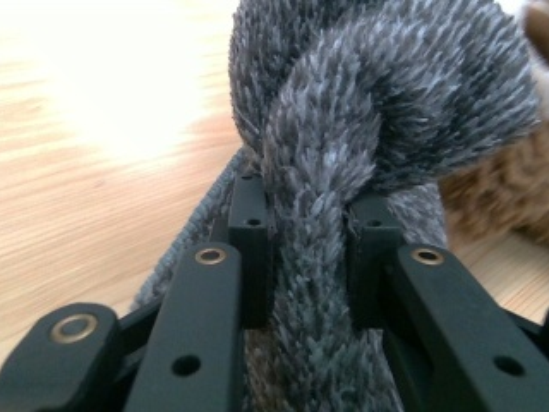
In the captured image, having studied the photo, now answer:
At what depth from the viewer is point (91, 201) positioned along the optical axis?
20.9 centimetres

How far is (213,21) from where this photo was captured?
0.398 m

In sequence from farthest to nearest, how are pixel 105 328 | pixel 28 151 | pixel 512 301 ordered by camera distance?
pixel 28 151 → pixel 512 301 → pixel 105 328

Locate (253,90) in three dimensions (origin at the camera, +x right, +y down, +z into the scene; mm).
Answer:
(-6, -31, 98)

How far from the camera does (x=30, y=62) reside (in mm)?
298

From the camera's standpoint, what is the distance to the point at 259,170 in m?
0.104

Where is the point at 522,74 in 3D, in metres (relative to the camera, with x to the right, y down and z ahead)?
(0.059, -0.031, 0.088)

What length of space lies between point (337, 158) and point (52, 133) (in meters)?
0.227

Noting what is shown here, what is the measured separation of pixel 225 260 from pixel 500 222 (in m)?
0.185

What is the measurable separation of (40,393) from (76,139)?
0.229 meters

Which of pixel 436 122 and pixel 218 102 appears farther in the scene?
pixel 218 102

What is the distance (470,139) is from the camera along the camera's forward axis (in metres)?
0.093

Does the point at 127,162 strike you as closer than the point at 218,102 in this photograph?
Yes

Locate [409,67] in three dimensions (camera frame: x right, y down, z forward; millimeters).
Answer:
(31, -31, 84)

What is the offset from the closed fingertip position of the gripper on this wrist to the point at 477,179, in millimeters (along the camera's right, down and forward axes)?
(101, -9, 84)

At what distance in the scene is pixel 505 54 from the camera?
0.285 ft

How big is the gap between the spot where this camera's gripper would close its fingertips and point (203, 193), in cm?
12.7

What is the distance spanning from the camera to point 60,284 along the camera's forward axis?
17.4cm

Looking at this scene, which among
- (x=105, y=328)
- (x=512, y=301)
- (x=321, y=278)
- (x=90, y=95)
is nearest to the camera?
(x=105, y=328)

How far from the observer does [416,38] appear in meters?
0.084

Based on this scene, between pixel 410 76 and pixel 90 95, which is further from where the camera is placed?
pixel 90 95

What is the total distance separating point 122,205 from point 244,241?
15.2cm

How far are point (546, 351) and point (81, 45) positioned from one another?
0.380 m

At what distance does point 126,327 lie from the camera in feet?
0.229

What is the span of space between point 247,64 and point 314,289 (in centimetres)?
5.9

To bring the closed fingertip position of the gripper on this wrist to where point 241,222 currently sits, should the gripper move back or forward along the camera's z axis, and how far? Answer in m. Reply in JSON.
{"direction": "back", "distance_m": 0.026}

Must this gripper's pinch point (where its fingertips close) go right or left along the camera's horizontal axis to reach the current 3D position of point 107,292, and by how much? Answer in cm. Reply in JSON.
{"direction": "left", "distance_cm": 8.3}
